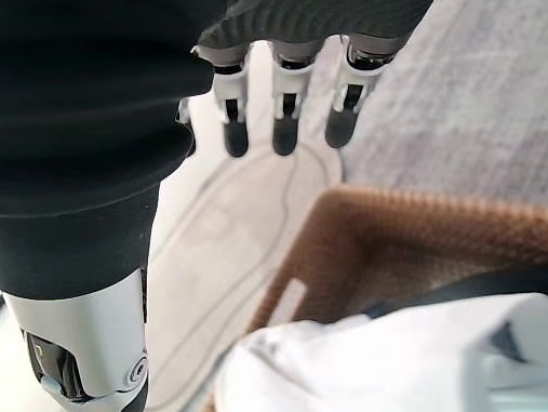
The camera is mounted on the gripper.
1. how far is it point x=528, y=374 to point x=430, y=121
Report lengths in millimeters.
603 millimeters
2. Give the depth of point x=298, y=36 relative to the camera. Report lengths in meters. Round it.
0.10 meters
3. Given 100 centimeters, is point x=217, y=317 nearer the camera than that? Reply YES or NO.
YES
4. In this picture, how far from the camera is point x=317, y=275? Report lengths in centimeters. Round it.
35 centimeters
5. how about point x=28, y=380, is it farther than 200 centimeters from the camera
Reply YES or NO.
NO
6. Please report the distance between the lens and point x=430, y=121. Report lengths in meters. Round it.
0.68 meters
